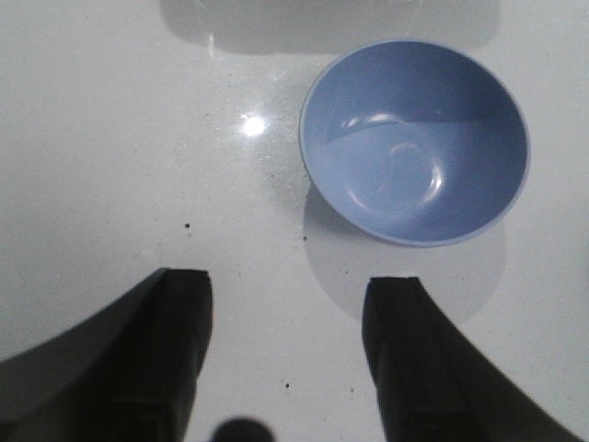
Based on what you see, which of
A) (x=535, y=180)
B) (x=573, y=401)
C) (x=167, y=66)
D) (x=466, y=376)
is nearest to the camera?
(x=466, y=376)

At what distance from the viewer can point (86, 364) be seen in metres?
0.073

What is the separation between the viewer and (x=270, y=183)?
31.3 centimetres

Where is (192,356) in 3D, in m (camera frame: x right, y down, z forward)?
(-0.021, 0.032, 0.092)

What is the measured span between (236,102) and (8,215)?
6.70 inches

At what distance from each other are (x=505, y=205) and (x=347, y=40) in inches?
7.35

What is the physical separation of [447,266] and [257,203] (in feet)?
0.436

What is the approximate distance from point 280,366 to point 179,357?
0.198 m

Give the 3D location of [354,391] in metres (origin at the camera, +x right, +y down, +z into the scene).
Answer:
(0.035, 0.112, 0.266)

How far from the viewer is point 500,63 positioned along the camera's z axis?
14.04 inches

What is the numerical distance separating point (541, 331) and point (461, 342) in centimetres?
23.5

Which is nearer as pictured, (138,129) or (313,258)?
(313,258)

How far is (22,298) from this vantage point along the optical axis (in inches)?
11.02

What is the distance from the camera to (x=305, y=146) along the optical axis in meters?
0.259

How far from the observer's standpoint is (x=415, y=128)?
0.324 metres

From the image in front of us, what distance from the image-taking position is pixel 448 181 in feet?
1.007

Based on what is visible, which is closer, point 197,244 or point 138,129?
point 197,244

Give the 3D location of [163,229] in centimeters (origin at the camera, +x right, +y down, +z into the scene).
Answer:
(-8.7, 1.9, 29.9)

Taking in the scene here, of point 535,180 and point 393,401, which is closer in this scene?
point 393,401

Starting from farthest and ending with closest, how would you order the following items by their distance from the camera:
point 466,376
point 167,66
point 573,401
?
point 167,66 → point 573,401 → point 466,376

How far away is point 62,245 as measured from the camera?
0.961ft

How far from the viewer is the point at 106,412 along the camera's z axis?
7.6 cm

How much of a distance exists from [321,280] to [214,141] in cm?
12.5
